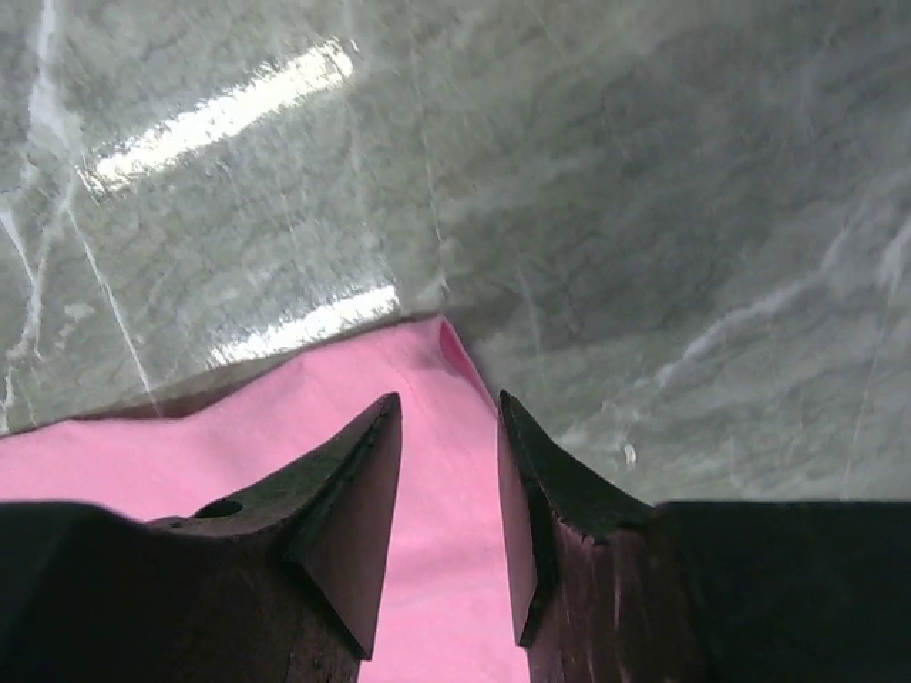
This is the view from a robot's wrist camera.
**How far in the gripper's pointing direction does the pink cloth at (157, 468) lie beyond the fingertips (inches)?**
About 0.3 inches along the axis.

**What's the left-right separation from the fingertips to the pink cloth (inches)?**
About 4.1 inches left, I think.

